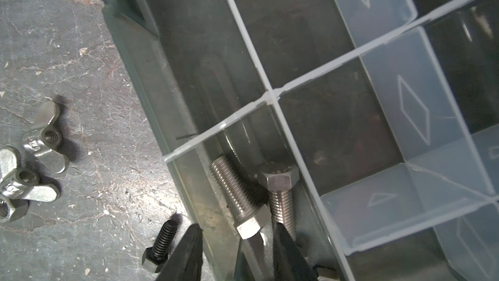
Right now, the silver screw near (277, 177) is 43 millimetres from the gripper tips.
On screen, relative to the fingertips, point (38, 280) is lower.
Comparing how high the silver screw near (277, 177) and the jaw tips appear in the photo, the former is higher.
